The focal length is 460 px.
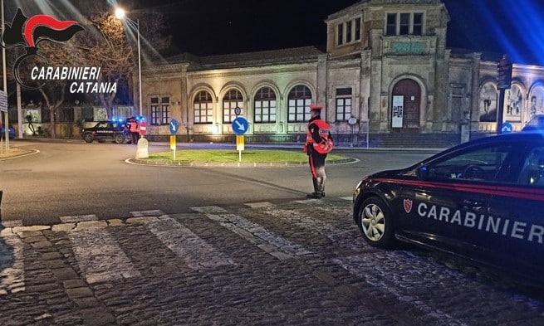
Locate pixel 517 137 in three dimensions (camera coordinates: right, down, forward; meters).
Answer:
(2.47, -0.26, 4.66)

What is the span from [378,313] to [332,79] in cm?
3100

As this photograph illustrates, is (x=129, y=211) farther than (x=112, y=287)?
Yes

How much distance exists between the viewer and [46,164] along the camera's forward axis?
1756 cm

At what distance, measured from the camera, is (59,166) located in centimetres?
1686

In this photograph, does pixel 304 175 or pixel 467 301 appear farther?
pixel 304 175

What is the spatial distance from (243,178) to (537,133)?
9563 millimetres

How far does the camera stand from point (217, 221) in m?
7.69

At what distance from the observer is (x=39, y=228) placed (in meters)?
7.06

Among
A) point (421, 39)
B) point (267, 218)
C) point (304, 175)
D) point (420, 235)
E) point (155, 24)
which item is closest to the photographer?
point (420, 235)

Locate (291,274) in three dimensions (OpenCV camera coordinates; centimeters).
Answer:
(22, 123, 507)

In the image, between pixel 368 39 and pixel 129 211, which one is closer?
pixel 129 211

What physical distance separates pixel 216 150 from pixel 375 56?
49.8 feet

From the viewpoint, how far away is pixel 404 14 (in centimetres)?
3259

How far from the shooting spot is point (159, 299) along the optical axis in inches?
171

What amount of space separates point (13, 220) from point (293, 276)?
205 inches

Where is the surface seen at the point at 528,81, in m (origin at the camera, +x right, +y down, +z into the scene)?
(20.14, -6.39, 36.28)

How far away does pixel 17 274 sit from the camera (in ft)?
16.5

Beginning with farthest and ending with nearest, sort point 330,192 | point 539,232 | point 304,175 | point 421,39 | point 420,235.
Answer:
point 421,39 > point 304,175 > point 330,192 > point 420,235 > point 539,232

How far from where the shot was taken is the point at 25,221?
7.52 meters

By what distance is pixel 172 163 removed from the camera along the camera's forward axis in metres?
17.8

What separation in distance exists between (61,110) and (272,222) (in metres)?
44.7

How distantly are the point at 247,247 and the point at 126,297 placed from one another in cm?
205
